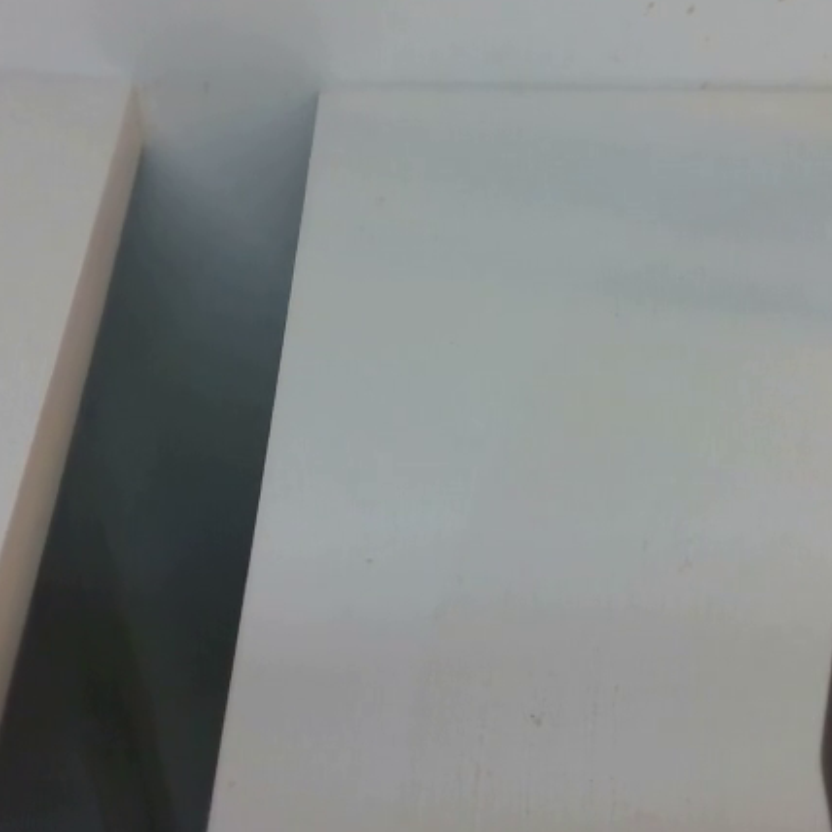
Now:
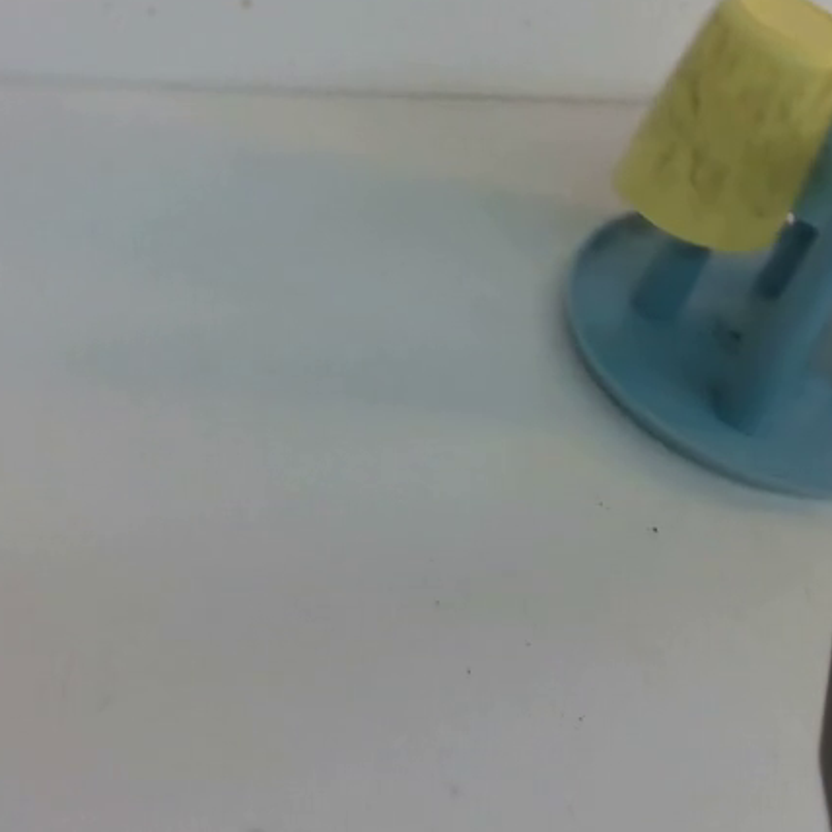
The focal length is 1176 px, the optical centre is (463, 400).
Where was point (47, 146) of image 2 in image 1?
[602, 144]
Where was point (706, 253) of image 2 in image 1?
out of view
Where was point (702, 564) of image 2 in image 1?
out of view
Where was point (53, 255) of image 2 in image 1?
[613, 227]
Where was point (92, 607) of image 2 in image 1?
[676, 520]
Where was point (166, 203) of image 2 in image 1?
[715, 187]
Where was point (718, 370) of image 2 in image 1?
out of view
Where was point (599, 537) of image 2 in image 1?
out of view
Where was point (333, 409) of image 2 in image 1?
out of view
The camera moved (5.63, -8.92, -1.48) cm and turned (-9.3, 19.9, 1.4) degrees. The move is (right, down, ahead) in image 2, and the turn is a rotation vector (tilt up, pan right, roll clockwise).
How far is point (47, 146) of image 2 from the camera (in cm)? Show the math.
In image 1: (602, 144)
Lens distortion: small
With the camera's turn undone = (602, 144) rotated by (9.3, -19.9, -1.4) degrees = (174, -73)
Shift in y = -73 - 146 = -219 px
Pixels from centre = -73 - 400 = -473 px
Depth = (focal length * move down - pixels from centre * move ahead) / shift = (1176 * (-8.92) - (-473) * (-1.48)) / (-219) = (-10489.92 - 700.04) / (-219) = -11189.96 / (-219) = 51.1 cm
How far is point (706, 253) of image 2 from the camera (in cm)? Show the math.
In image 1: out of view, so can't triangulate
Estimated depth ≈ 50.4 cm
